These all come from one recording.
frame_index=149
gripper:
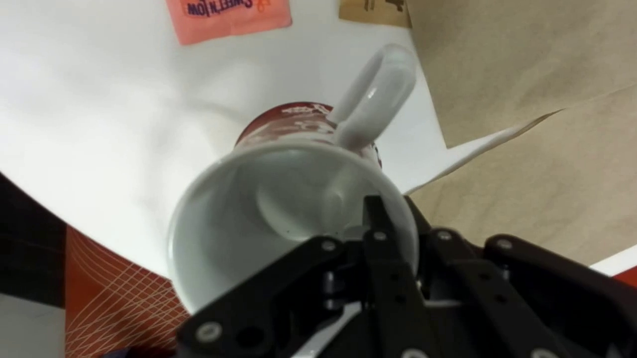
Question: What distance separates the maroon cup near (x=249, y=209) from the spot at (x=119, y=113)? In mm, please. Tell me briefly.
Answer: About 95 millimeters apart.

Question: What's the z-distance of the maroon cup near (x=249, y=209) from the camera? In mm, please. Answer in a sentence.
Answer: I'd say 196 millimeters.

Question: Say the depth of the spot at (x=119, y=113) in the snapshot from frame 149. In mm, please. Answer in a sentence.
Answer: I'd estimate 211 millimeters.

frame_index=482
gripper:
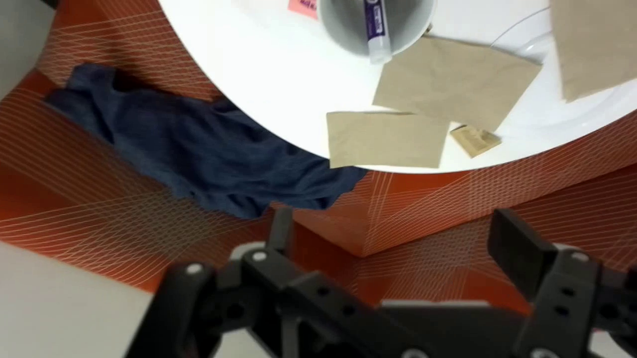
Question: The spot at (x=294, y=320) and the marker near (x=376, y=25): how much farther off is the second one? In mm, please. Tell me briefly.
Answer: Roughly 220 millimeters.

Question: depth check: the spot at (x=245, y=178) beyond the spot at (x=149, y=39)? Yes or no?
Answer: yes

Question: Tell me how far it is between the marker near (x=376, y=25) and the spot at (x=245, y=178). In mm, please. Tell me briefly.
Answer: About 687 millimeters.

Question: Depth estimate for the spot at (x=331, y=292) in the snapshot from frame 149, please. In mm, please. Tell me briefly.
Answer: Roughly 122 millimeters from the viewpoint.

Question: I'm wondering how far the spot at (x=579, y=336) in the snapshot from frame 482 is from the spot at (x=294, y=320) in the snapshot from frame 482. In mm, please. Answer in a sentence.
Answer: That's roughly 63 millimeters.

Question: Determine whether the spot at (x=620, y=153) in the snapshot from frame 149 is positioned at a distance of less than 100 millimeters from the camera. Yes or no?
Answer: no

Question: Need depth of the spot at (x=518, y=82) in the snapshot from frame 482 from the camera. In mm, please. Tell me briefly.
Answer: Somewhere near 429 millimeters.

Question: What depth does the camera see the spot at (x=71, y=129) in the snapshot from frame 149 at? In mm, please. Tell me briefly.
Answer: 213 millimeters or so.

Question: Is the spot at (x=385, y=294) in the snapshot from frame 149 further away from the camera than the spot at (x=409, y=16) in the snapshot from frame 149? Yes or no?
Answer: no

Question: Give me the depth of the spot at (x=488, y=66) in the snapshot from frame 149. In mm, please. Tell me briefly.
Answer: Looks like 202 millimeters.

